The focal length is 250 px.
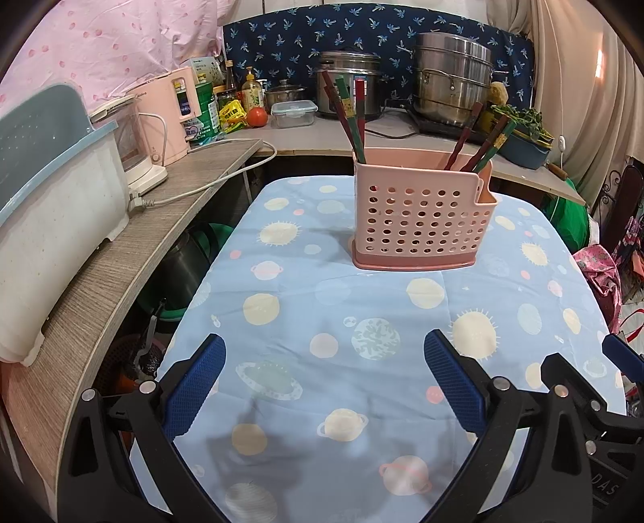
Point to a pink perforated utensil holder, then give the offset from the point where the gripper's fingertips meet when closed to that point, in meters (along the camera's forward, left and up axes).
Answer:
(419, 217), offset (0.134, -0.110, 0.084)

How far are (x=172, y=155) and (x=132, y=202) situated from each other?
261mm

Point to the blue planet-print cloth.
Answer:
(322, 322)

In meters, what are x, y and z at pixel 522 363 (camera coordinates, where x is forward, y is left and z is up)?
(0.202, -0.235, -0.120)

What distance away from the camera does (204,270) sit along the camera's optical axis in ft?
1.892

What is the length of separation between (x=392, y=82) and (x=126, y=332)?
133.0cm

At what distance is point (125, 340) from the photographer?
0.438 m

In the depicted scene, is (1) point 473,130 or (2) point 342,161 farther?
(1) point 473,130

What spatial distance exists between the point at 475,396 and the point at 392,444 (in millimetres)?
170

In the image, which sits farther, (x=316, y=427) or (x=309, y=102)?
(x=309, y=102)

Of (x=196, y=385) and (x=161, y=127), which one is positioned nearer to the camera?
(x=196, y=385)

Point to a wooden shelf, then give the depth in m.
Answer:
(121,258), 0.269 m

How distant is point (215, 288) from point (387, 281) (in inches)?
9.01

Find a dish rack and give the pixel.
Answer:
(52, 209)

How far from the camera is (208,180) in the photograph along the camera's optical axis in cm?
40.5

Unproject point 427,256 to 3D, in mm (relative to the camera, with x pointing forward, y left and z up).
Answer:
(306, -138, 6)

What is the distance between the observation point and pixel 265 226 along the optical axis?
0.408 metres

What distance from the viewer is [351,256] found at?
34.5cm

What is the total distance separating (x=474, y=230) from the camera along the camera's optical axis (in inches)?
10.90

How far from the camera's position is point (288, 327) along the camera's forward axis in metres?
0.269

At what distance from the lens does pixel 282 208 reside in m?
0.446
